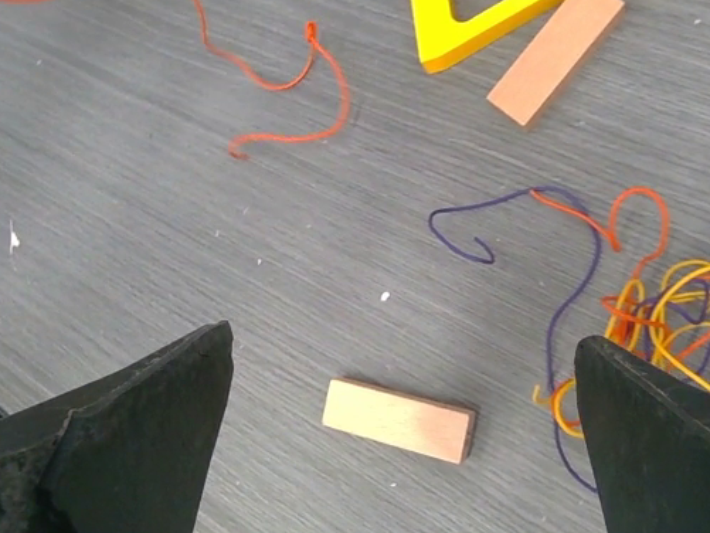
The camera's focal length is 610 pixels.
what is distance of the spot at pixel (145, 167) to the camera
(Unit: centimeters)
40.4 cm
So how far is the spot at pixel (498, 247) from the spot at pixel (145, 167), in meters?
0.234 m
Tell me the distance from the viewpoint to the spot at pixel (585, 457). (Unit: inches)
10.9 in
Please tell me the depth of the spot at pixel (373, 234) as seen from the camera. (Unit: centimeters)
33.5 cm
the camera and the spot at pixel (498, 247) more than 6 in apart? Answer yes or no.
yes
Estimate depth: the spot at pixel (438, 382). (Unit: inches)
12.2 in
